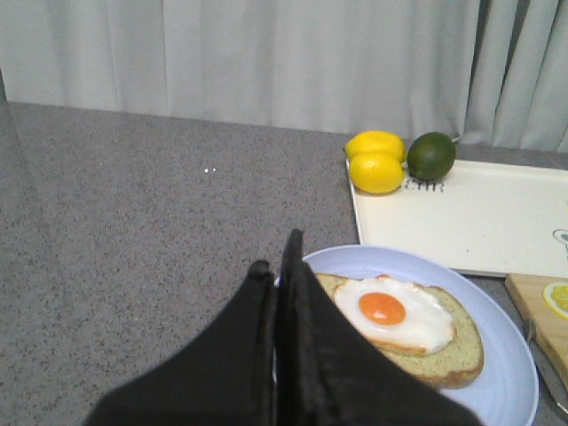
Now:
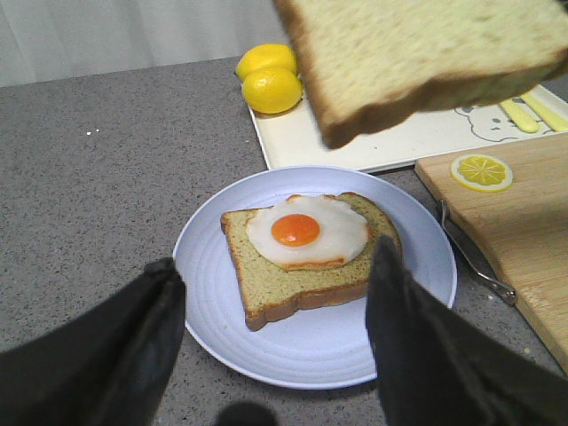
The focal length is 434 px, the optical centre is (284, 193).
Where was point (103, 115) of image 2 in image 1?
[220, 158]
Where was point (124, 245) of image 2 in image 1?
[220, 276]
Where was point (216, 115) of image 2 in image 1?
[319, 182]
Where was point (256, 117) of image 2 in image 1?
[356, 193]
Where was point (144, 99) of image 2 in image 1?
[257, 152]
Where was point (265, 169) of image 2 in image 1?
[357, 242]
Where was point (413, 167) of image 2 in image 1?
[503, 279]
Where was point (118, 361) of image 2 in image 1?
on the gripper
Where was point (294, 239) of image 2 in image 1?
[379, 316]
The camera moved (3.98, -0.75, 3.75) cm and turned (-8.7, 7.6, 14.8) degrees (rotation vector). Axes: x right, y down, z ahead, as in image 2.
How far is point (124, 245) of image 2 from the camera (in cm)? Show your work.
Match in image 1: (220, 276)
Lens distortion: small
Corrected for the turn = (220, 276) rotated by (8.7, -7.6, -14.8) degrees = (177, 232)
Shift in x = 177 - 124 = 53 px
Pixels from centre = 177 - 284 = -107 px
Depth = (focal length * move right - pixels from centre * move ahead) / shift = (434 * 3.98 - (-107) * 3.75) / 53 = (1727.32 - (-401.25)) / 53 = 2128.57 / 53 = 40.2 cm
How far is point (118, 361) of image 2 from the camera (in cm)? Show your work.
Match in image 1: it moves with the camera, so can't triangulate
Depth ≈ 7.6 cm
